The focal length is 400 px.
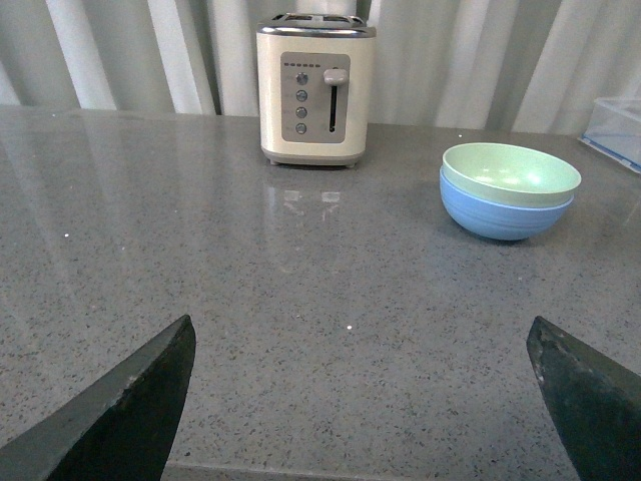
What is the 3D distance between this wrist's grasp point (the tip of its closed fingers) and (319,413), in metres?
0.16

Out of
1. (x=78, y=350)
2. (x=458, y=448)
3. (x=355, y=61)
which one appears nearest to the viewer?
(x=458, y=448)

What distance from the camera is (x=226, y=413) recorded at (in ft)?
0.79

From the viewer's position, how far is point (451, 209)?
0.42 meters

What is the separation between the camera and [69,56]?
0.74 meters

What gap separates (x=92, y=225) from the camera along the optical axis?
16.50 inches

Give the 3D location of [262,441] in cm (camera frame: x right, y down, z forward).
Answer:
(-3.3, 11.1, 22.7)

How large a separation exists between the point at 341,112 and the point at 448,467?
0.42 m

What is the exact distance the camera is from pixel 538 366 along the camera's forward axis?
0.10 meters

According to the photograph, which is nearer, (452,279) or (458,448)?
(458,448)

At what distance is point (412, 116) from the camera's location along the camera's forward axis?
2.567 ft

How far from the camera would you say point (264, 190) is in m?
0.51

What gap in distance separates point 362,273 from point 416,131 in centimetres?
47.7

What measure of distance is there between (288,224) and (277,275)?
0.09m

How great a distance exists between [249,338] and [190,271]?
0.338 ft

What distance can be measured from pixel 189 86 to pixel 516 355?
729mm

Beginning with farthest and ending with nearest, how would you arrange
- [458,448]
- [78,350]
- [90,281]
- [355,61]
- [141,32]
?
[141,32] > [355,61] > [90,281] > [78,350] > [458,448]

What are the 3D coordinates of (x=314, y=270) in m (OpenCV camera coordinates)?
(-0.005, 0.022, 0.368)

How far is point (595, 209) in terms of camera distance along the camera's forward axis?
49.7cm

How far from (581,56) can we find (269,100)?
587 millimetres

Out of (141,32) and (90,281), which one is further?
(141,32)

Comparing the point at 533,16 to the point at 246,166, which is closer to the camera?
the point at 246,166

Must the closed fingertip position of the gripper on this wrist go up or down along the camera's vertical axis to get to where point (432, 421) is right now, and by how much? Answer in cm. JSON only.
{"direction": "down", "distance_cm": 8.5}

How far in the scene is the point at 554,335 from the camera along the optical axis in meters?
0.09

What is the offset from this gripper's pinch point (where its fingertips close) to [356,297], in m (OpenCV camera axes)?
(0.021, 0.021, 0.237)

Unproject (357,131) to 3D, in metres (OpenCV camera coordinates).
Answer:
(0.049, -0.153, 0.533)

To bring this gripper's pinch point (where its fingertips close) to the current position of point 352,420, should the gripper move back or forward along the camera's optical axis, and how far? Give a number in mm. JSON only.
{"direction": "forward", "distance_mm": 139}
